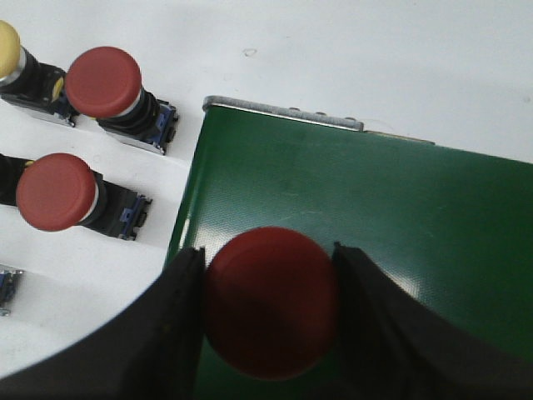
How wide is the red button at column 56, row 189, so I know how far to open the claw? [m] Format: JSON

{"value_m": 0.037}

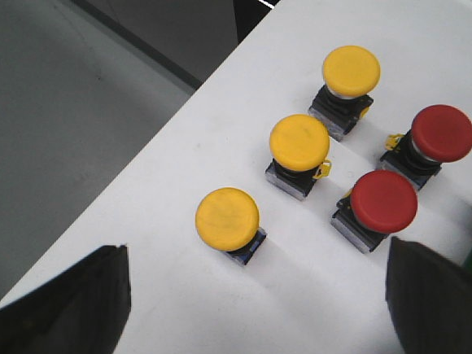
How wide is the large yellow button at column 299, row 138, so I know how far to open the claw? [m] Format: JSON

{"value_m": 0.037}

